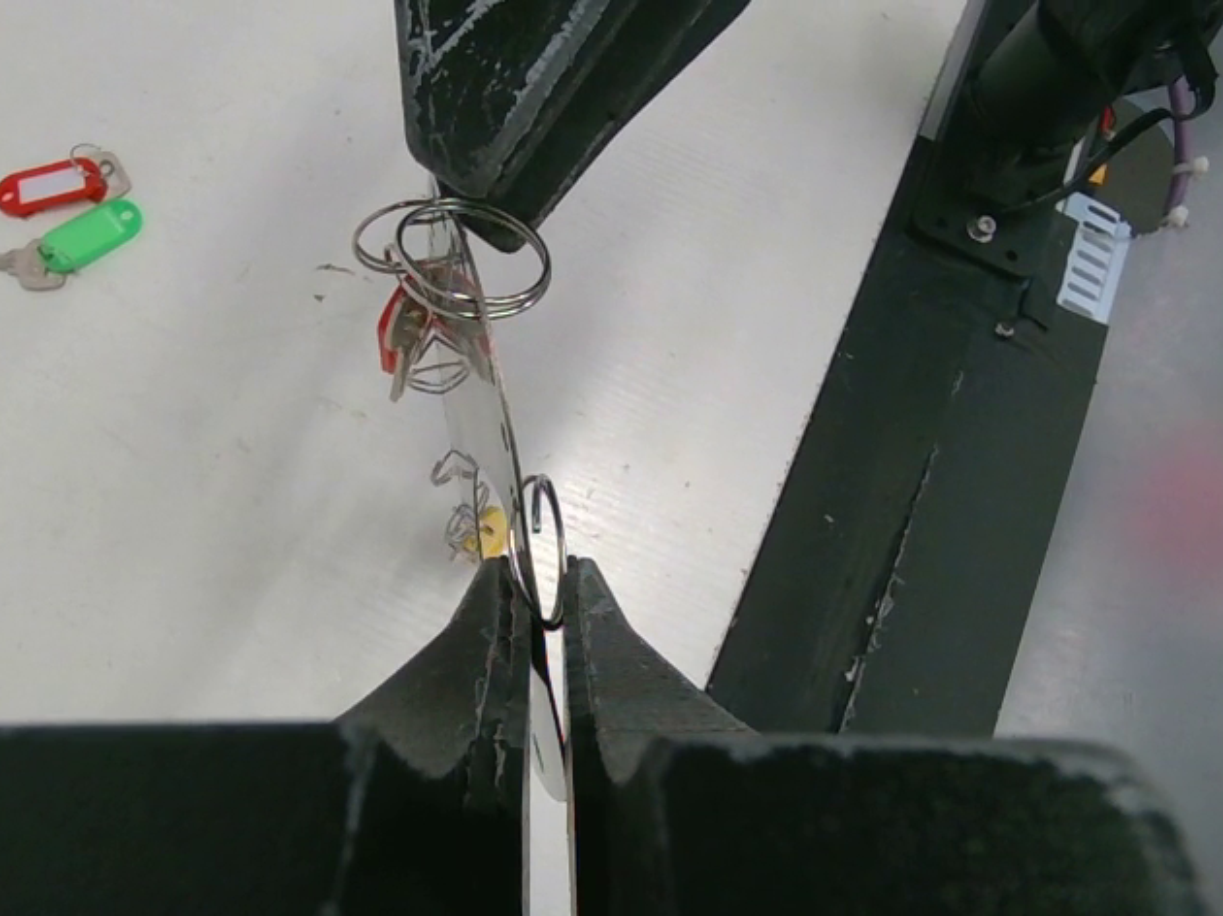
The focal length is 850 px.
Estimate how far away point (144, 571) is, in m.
0.35
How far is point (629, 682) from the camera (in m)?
0.09
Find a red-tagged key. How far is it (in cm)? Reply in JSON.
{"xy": [66, 183], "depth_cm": 38.8}
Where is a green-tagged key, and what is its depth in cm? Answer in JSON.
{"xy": [78, 243], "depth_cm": 38.0}
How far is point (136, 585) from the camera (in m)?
0.35
